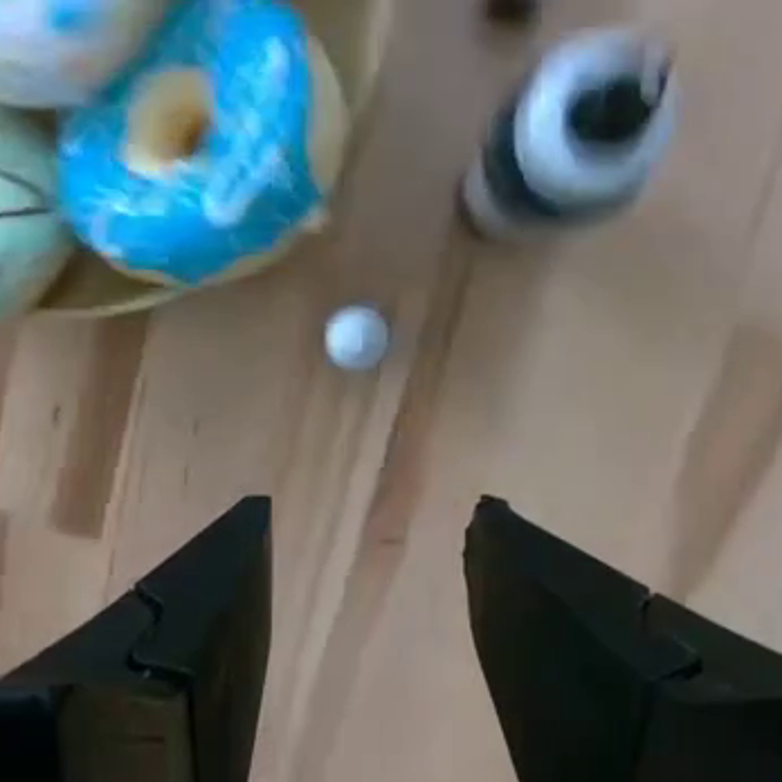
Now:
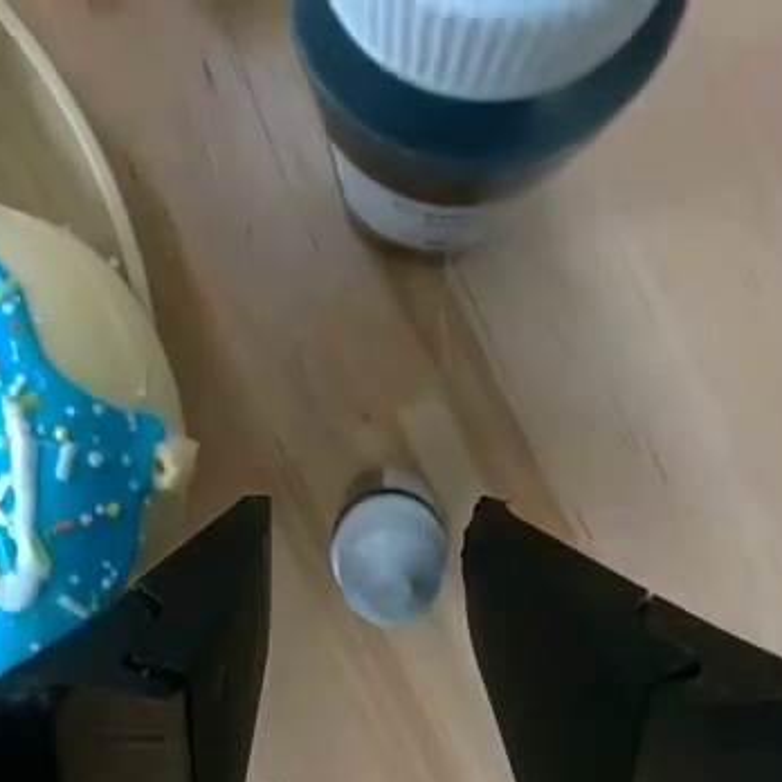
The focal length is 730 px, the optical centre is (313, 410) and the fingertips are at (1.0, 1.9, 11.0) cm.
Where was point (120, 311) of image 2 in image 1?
[338, 135]
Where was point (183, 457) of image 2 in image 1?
[319, 220]
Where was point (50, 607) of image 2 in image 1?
[228, 241]
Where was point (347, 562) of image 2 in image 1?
[335, 331]
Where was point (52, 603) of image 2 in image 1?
[230, 239]
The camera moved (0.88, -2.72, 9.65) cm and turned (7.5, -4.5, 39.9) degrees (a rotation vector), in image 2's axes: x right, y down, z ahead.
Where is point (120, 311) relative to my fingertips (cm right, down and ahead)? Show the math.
Same point in image 1: (338, 135)
Lens distortion: small
Without the rotation = (338, 135) rotated by (-7.5, 4.5, -39.9) degrees = (245, 260)
Parallax in x = 245 - 120 = 125 px
Pixels from centre = 245 - 313 = -68 px
Depth = (focal length × move right - pixels from centre × move ahead) / parallax = (730 × 0.88 - (-68) × 9.65) / 125 = (642.4 - (-656.2)) / 125 = 1298.6 / 125 = 10.4 cm
Right of the camera = (x - centre x) × depth / focal length = (120 - 313) × 10.4 / 730 = -2.7 cm
Down from the camera = (y - centre y) × depth / focal length = (311 - 410) × 10.4 / 730 = -1.4 cm
From the fingertips = (right, down, depth) - fingertips = (-2.7, -1.4, 10.4) - (1.0, 1.9, 11.0) = (-3.7, -3.3, -0.6) cm
Between the fingers? no
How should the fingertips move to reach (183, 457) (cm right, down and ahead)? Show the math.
Same point in image 1: (319, 220)
Lens distortion: small
Without the rotation = (319, 220) rotated by (-7.5, 4.5, -39.9) degrees = (282, 332)
Parallax in y = 332 - 457 = -125 px
Pixels from centre = 332 - 410 = -78 px
Depth = (focal length × move down - pixels from centre × move ahead) / parallax = (730 × (-2.72) - (-78) × 9.65) / (-125) = (-1985.6 - (-752.7)) / (-125) = -1232.9 / (-125) = 9.9 cm
Right of the camera = (x - centre x) × depth / focal length = (183 - 313) × 9.9 / 730 = -1.8 cm
Down from the camera = (y - centre y) × depth / focal length = (457 - 410) × 9.9 / 730 = 0.6 cm
From the fingertips = (right, down, depth) - fingertips = (-1.8, 0.6, 9.9) - (1.0, 1.9, 11.0) = (-2.8, -1.3, -1.1) cm
Between the fingers? maybe
